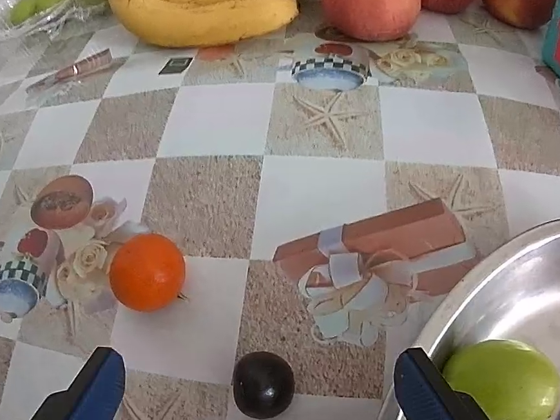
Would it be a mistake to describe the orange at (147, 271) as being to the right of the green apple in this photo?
yes
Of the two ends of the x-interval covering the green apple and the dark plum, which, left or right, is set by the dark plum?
left
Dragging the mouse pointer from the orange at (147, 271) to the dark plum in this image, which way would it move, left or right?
right
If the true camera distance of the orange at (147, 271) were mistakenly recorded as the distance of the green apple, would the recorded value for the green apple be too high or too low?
too high
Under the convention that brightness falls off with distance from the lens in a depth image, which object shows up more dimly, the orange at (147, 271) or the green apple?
the orange
